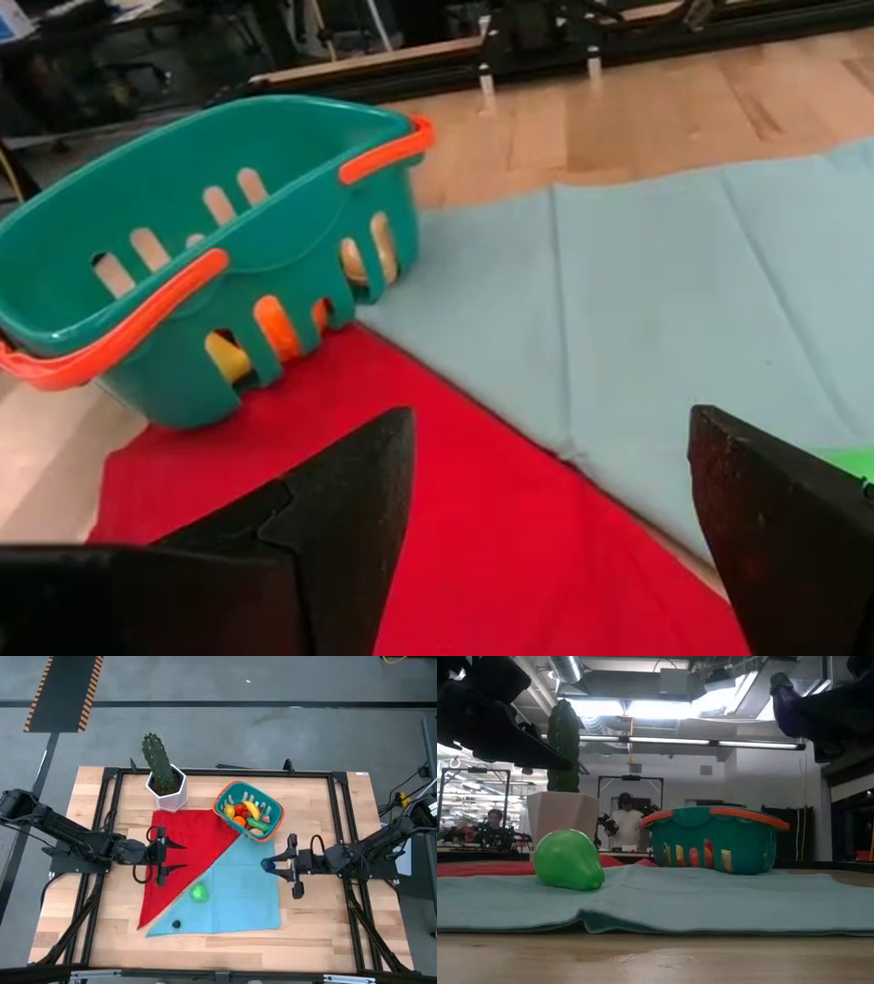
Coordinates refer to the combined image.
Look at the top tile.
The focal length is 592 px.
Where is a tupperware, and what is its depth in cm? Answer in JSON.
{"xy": [186, 255], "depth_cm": 24.3}
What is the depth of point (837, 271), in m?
0.307
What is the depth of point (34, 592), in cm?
3.5
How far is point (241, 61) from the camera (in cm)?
343.7
